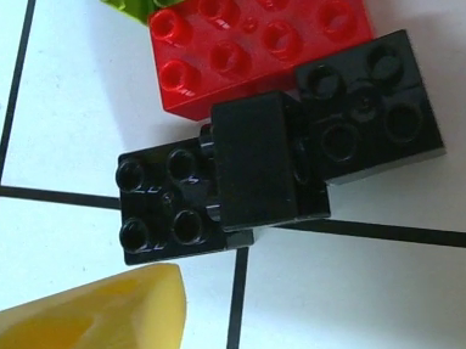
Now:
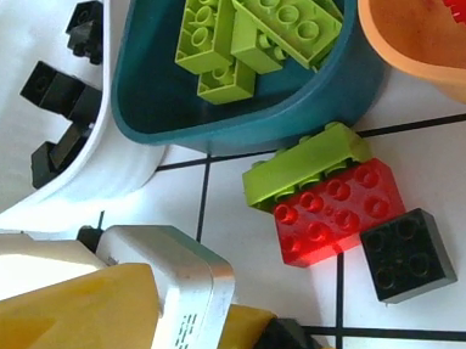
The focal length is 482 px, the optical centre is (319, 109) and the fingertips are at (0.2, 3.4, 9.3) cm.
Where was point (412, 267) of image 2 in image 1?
[389, 126]
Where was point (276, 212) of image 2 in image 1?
[154, 21]
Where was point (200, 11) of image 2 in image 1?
out of view
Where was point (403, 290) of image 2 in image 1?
[368, 164]
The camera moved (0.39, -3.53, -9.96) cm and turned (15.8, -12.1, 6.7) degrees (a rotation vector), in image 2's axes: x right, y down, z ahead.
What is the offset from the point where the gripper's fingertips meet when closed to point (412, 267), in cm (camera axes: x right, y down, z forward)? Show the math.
Same point in image 1: (389, 126)
Lens distortion: small
Without the rotation = (389, 126) rotated by (-15.8, 12.1, -6.7) degrees = (515, 253)
Parallax in x = 515 - 412 = 103 px
Pixels from centre = 515 - 319 = 196 px
Depth = (focal length · move right - pixels from centre · move ahead) / parallax = (482 · 0.39 - 196 · (-9.96)) / 103 = (187.98 - (-1952.16)) / 103 = 2140.14 / 103 = 20.8 cm
Right of the camera = (x - centre x) · depth / focal length = (412 - 319) · 20.8 / 482 = 4.0 cm
Down from the camera = (y - centre y) · depth / focal length = (267 - 109) · 20.8 / 482 = 6.8 cm
From the fingertips = (right, down, depth) - fingertips = (4.0, 6.8, 20.8) - (0.2, 3.4, 9.3) = (3.8, 3.4, 11.5) cm
Is that point where the fingertips would close? no
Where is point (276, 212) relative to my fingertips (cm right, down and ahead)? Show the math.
Same point in image 1: (154, 21)
Lens distortion: small
Without the rotation = (154, 21) rotated by (-15.8, 12.1, -6.7) degrees = (262, 169)
Parallax in y = 169 - 212 = -43 px
Pixels from centre = 169 - 109 = 60 px
Depth = (focal length · move down - pixels from centre · move ahead) / parallax = (482 · (-3.53) - 60 · (-9.96)) / (-43) = (-1701.46 - (-597.6)) / (-43) = -1103.86 / (-43) = 25.7 cm
Right of the camera = (x - centre x) · depth / focal length = (276 - 319) · 25.7 / 482 = -2.3 cm
Down from the camera = (y - centre y) · depth / focal length = (212 - 109) · 25.7 / 482 = 5.5 cm
From the fingertips = (right, down, depth) - fingertips = (-2.3, 5.5, 25.7) - (0.2, 3.4, 9.3) = (-2.5, 2.1, 16.4) cm
Is that point where the fingertips would close? no
